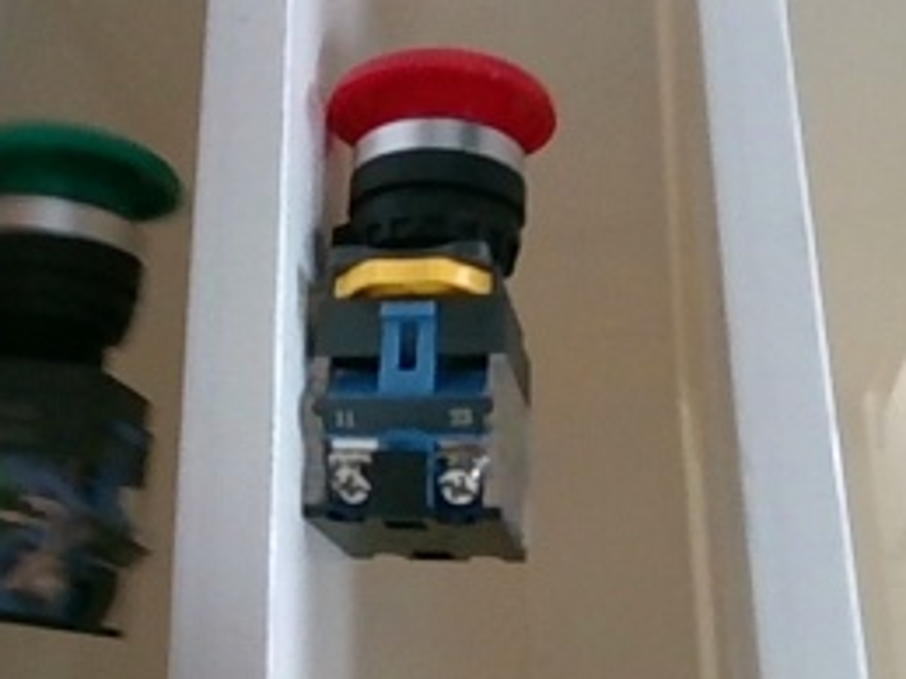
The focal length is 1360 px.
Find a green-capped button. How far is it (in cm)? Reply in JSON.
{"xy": [22, 159], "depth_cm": 21.1}
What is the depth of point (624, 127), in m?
0.237
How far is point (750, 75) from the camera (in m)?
0.192
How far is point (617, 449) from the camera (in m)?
0.231
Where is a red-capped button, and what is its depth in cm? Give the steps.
Position in the image: (442, 82)
Endpoints: (334, 92), (551, 104)
Span in pixels = √((551 − 334)² + (104 − 92)²) = 217 px
Physical span ≈ 3.1 cm
Distance from the camera = focal length × physical span / span in pixels = 1360 × 3.1 / 217 = 19.4 cm
